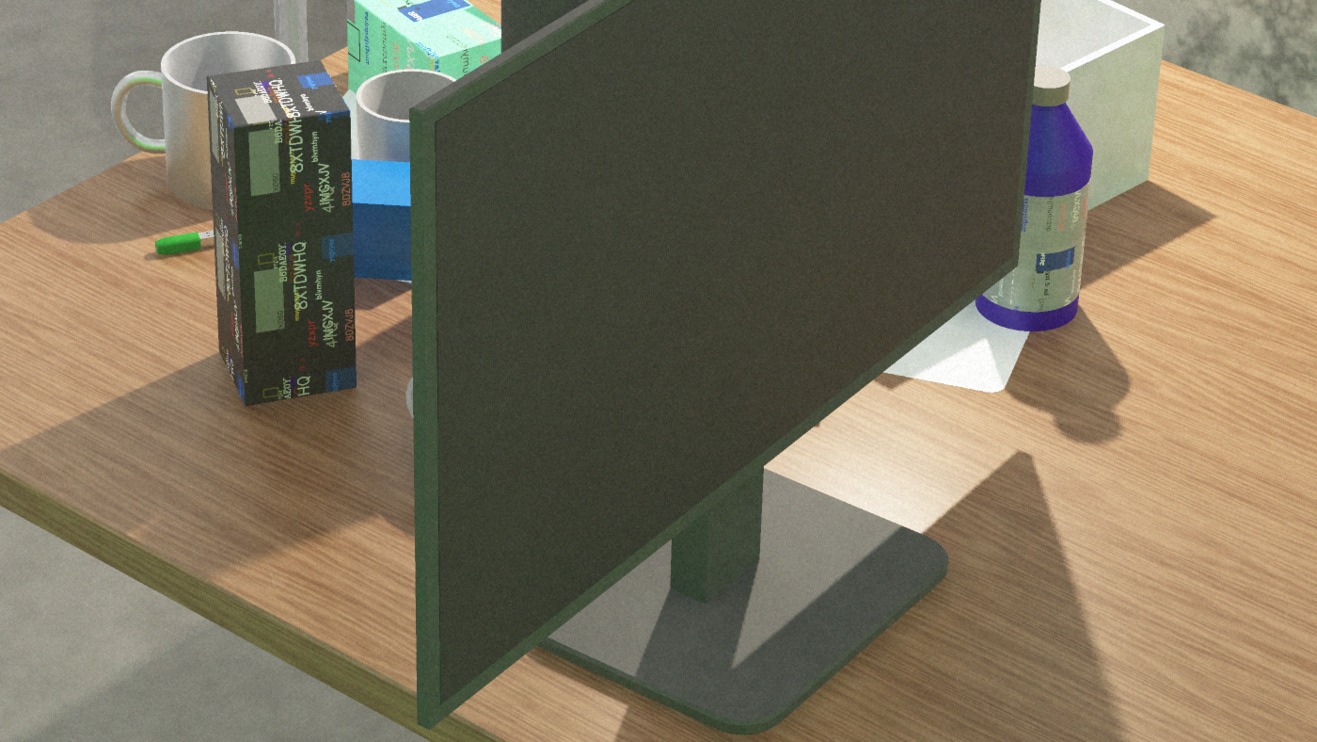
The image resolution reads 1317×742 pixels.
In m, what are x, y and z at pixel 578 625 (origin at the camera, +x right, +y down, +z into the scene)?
(-0.046, 0.145, 2.165)

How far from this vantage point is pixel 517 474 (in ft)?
6.370

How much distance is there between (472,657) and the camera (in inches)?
77.42

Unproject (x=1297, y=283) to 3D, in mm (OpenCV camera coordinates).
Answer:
(423, -58, 2520)

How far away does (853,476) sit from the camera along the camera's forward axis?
2316 mm

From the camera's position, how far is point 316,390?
7.796 ft

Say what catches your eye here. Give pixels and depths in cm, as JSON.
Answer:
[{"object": "plug", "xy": [184, 243], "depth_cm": 251.3}, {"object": "box", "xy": [283, 231], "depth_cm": 230.7}]

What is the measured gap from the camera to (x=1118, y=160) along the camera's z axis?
259.5 centimetres

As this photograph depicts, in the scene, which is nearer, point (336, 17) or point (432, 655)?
point (432, 655)

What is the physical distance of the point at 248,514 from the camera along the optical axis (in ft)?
7.438

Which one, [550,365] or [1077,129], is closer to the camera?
[550,365]

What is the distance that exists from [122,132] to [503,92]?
82.7 cm

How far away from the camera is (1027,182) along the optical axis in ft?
7.882

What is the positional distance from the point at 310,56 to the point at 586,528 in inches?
104.50

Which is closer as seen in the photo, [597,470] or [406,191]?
[597,470]

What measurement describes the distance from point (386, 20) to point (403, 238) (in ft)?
0.744

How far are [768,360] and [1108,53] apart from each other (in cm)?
51.4

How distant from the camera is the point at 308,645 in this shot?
85.46 inches
